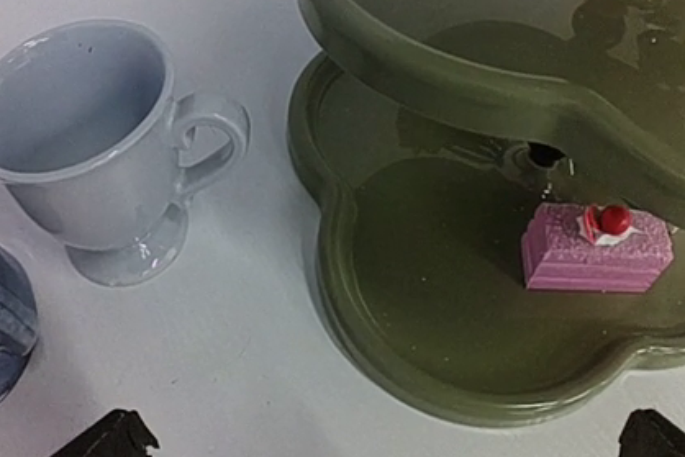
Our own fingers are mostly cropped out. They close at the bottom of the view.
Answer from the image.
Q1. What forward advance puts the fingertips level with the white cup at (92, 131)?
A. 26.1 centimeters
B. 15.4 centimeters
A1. B. 15.4 centimeters

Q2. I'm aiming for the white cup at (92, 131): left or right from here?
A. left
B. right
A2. A. left

